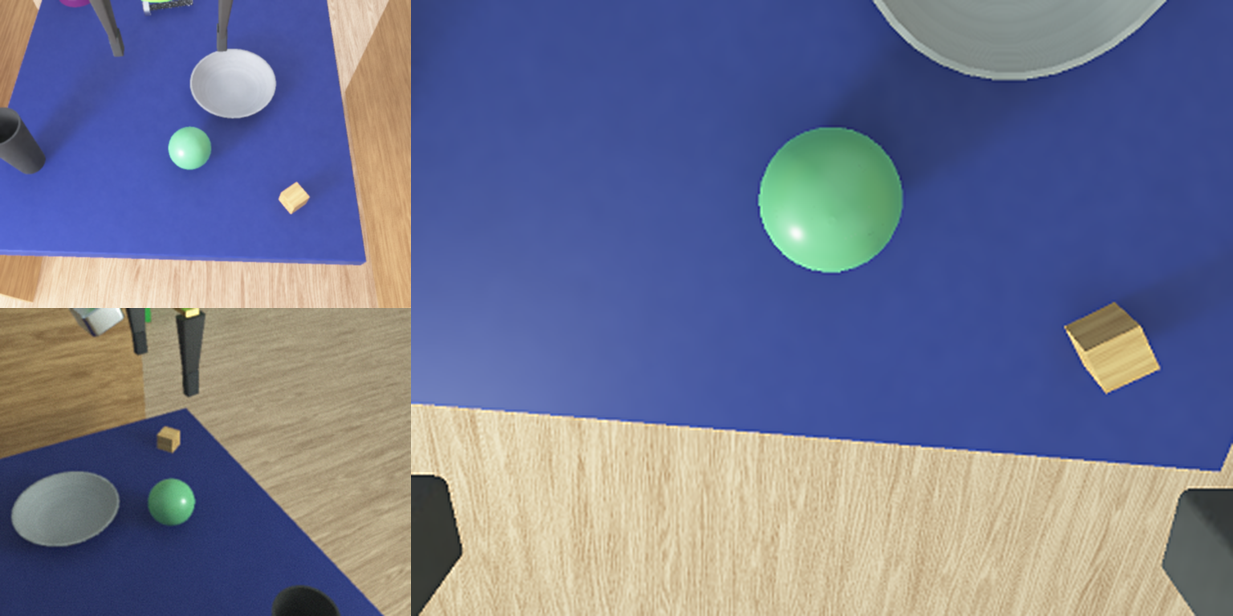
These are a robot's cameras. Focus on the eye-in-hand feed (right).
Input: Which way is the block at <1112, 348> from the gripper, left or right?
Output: Should be right.
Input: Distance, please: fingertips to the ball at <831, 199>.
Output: I estimate 18 cm.
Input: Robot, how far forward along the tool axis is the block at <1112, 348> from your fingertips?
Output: 22 cm along the approach axis.
